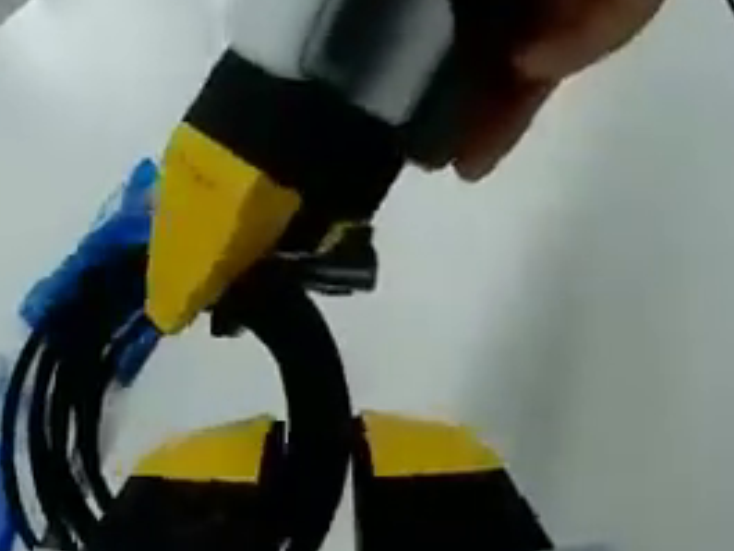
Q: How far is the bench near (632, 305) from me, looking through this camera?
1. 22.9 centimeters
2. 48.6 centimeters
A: 1.
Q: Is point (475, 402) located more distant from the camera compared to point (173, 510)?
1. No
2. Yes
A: 2.
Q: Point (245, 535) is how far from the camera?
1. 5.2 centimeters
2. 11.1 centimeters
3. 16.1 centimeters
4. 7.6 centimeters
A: 4.
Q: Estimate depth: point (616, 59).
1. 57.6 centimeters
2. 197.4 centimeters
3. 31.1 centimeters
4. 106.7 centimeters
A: 3.
